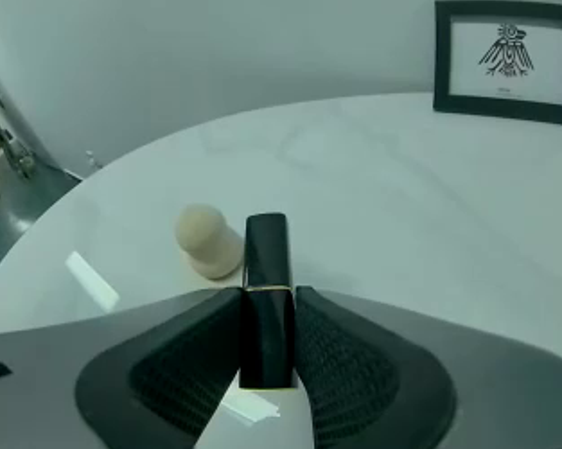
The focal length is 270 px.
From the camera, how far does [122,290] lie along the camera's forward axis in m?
0.215

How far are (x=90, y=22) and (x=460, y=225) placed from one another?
0.786m

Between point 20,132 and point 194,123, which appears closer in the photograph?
point 194,123

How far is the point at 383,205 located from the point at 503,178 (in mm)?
104

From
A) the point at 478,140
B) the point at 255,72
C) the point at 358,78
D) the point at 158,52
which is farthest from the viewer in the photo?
the point at 158,52

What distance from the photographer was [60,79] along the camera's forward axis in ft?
2.426

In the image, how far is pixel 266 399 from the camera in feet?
0.479

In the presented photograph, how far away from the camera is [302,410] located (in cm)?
13.8

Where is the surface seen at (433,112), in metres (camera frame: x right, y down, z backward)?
(0.166, -0.112, -0.253)

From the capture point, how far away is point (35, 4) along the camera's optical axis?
468mm

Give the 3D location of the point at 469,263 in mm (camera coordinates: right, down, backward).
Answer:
(119, 29, -159)

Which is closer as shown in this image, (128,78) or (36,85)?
(128,78)

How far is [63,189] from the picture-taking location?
7.374ft

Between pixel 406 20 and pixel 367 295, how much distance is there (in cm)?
27.7

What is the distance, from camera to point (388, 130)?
0.833 ft

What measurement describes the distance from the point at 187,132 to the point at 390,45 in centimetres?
29.7

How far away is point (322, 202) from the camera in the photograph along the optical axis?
222 mm

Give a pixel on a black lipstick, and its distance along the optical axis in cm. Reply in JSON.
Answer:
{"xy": [268, 270], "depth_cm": 11.7}
